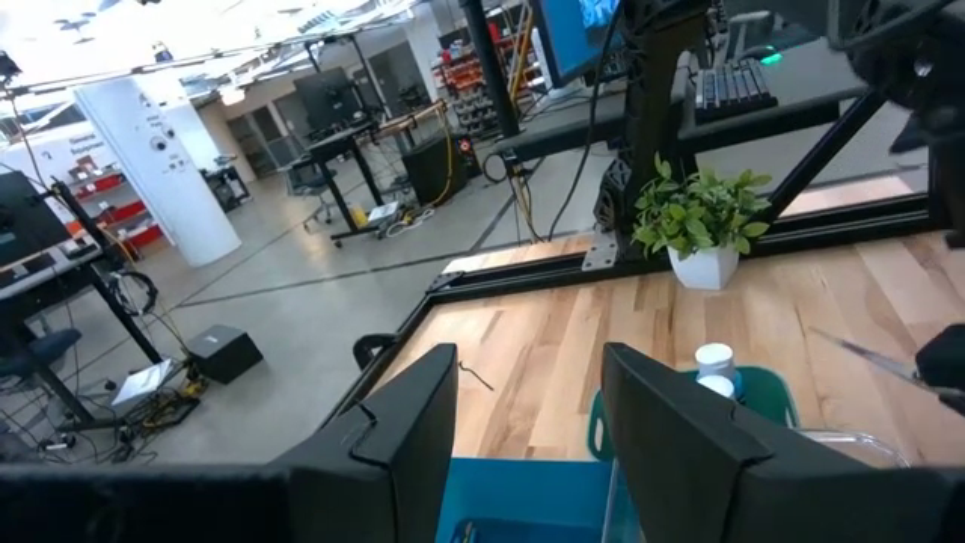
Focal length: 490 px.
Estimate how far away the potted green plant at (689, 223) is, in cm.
56.1
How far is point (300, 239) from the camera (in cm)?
540.8
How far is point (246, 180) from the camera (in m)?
5.752
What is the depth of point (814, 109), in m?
0.951
